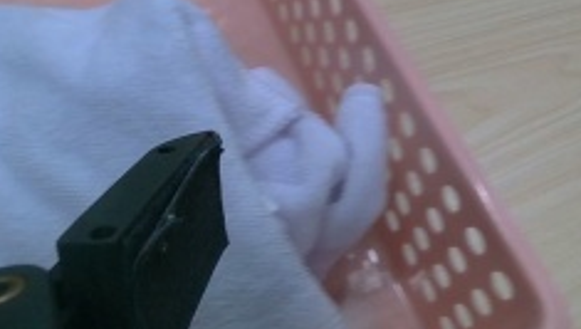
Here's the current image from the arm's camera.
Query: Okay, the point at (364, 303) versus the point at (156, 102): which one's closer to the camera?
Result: The point at (156, 102).
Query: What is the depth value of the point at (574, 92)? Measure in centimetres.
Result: 28.4 cm.
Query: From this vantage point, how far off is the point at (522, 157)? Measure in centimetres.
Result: 26.1 cm.
